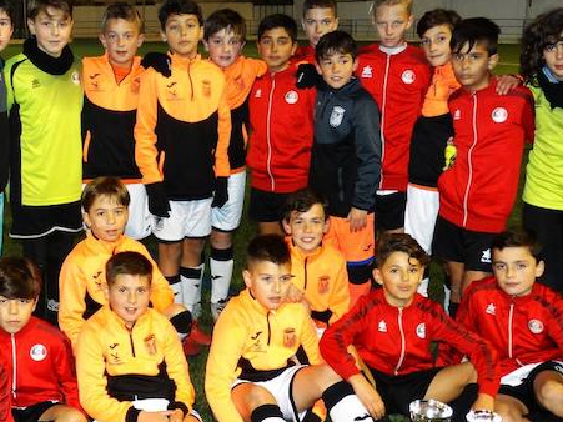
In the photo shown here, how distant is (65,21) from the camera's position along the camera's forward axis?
478 cm

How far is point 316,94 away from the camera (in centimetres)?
544

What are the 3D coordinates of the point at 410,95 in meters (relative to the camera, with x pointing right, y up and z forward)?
(0.83, 0.75, 5.62)

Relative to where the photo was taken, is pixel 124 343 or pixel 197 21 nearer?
pixel 124 343

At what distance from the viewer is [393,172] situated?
5.73 meters

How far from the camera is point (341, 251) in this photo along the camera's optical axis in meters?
5.63

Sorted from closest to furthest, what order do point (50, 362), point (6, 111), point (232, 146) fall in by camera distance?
point (50, 362)
point (6, 111)
point (232, 146)

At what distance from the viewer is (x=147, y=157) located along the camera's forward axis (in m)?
5.28

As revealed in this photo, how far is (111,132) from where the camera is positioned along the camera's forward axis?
527 centimetres

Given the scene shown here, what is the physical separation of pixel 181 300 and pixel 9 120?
1.77 m

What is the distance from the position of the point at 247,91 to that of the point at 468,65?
1.54 metres

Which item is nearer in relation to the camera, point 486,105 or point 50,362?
point 50,362

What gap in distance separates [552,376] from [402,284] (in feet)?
2.79

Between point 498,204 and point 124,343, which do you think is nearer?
point 124,343

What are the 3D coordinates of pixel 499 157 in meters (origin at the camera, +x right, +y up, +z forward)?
(1.24, 0.30, 5.01)

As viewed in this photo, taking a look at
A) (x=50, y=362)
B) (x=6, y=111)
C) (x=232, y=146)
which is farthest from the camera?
(x=232, y=146)

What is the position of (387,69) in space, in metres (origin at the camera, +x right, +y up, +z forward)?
(0.68, 0.92, 5.62)

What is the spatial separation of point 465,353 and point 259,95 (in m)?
2.28

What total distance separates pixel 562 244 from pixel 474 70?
3.63 feet

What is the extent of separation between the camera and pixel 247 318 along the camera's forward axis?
13.6 ft

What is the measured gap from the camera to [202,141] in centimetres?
541

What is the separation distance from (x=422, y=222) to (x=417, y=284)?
126 centimetres

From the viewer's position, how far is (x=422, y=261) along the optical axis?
4342 mm
